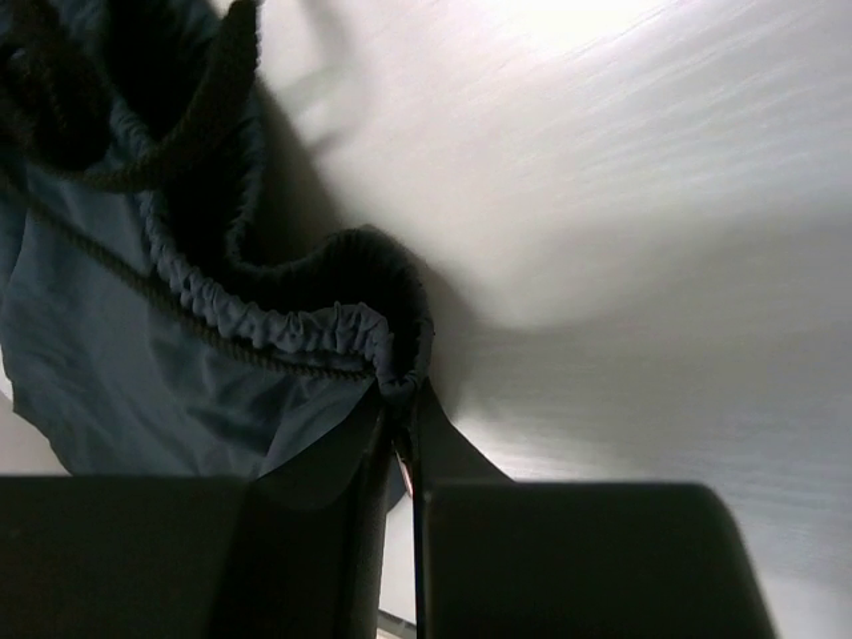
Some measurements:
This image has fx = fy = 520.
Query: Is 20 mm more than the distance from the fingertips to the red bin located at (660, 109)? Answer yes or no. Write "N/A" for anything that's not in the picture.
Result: N/A
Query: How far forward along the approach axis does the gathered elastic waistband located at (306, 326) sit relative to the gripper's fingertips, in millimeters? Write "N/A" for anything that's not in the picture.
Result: about 9 mm
